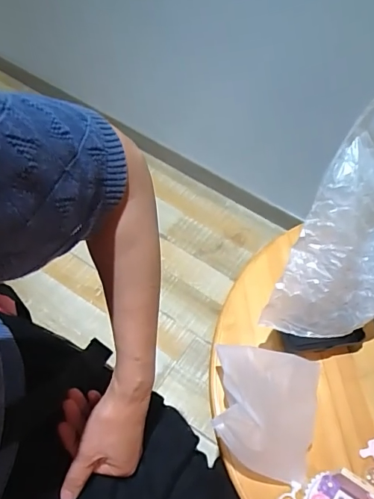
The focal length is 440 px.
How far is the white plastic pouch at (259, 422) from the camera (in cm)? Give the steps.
Edges: (271, 350), (272, 480)
Physical size: about 15.1 cm
Apparent size = sqrt((272 - 271)^2 + (480 - 350)^2) = 130 px
Distance from the camera = focal length * physical size / apparent size = 440 * 15.1 / 130 = 51.1 cm
